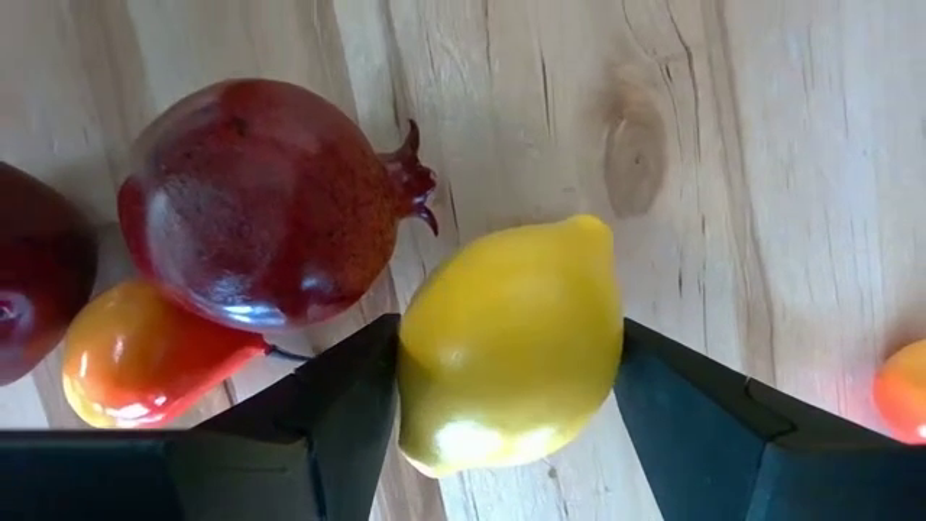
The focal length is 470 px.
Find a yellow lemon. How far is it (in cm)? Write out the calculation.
Position in the image: (510, 345)
Edges: (493, 234), (520, 464)
Apparent size = sqrt((520 - 493)**2 + (464 - 234)**2) = 232 px
Actual size ~ 4.4 cm
Distance from the camera = focal length * actual size / apparent size = 470 * 4.4 / 232 = 8.9 cm
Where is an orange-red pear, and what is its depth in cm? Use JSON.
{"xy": [138, 363], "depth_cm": 8.6}
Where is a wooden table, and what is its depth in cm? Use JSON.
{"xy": [753, 174], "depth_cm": 12.1}
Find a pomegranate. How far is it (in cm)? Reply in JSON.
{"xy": [262, 204], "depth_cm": 7.1}
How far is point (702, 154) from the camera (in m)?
0.119
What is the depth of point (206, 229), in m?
0.070
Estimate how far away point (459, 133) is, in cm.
11.2
